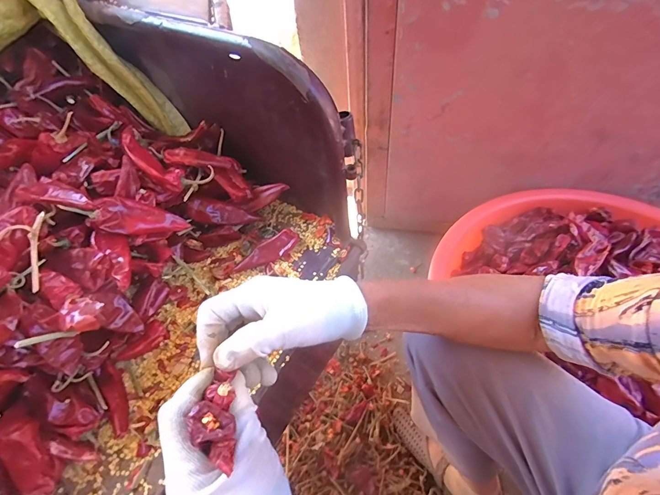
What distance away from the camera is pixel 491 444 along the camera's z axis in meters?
0.402

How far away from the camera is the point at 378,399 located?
29.04 inches

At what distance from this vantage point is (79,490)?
1.042 ft

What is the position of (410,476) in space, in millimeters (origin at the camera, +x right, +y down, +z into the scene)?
(149, 425, 661)

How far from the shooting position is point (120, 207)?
37.5 centimetres

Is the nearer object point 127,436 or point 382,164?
point 127,436

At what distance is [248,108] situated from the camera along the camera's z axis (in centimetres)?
39.6

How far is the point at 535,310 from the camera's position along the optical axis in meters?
0.356

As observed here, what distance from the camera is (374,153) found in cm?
81.5

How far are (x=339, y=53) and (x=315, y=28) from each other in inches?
2.65

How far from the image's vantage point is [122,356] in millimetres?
371

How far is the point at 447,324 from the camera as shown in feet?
1.133

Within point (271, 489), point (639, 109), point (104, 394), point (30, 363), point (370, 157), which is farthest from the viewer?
point (370, 157)

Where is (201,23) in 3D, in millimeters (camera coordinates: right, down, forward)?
(-120, -209, 333)

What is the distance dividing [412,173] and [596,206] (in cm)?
38.3

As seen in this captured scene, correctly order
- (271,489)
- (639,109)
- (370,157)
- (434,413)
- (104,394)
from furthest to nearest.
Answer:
(370,157), (639,109), (434,413), (104,394), (271,489)

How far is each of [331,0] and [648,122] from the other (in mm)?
604

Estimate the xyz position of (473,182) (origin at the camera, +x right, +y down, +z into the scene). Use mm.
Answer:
(327, -149, 814)

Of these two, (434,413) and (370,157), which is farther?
(370,157)

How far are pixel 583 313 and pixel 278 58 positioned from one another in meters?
0.343

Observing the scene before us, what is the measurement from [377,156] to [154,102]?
0.494 meters

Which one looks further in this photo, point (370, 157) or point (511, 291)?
point (370, 157)

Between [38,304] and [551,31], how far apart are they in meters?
0.740
